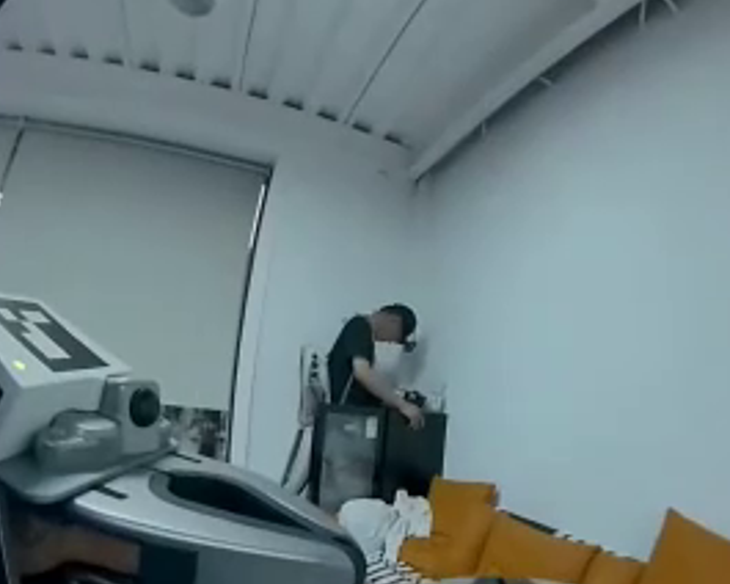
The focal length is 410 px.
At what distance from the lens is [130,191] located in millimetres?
2964

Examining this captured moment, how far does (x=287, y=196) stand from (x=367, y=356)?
144.9 cm

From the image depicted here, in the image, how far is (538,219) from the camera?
6.288 ft

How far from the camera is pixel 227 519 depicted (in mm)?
151

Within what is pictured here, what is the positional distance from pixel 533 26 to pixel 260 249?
216.3cm

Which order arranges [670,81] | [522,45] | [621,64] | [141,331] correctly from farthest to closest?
[141,331], [522,45], [621,64], [670,81]

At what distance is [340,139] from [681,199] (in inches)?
101.05

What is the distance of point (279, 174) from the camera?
123.23 inches

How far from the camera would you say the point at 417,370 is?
2.778 metres

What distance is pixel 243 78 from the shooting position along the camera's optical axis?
287.3cm

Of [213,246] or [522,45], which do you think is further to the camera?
[213,246]

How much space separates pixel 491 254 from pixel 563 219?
56.0 cm

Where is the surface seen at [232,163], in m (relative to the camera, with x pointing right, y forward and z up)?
(-0.991, 3.210, 0.948)

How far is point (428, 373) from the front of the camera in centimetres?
264.9

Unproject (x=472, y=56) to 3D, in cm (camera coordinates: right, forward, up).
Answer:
(54.5, 230.1, 139.4)

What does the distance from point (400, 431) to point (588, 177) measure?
1622 millimetres

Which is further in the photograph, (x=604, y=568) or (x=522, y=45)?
(x=522, y=45)

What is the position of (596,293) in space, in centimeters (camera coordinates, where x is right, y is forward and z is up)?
(88.1, 144.8, 2.2)

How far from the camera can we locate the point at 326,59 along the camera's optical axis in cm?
259.4

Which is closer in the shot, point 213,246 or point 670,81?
point 670,81

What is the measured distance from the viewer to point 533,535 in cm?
125.5

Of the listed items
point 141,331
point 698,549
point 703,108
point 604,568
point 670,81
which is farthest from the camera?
point 141,331

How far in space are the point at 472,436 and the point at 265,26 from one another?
8.506 ft
